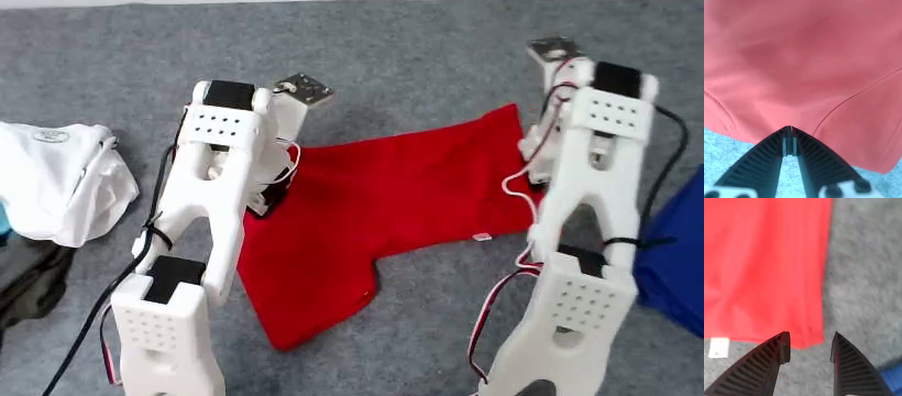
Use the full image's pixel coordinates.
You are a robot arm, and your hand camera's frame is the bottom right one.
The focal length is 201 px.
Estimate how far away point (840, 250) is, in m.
0.153
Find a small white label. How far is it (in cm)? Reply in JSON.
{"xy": [719, 347], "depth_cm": 18.8}
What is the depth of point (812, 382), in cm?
20.6
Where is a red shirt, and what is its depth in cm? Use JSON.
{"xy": [808, 332], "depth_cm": 18.0}
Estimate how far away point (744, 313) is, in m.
0.173
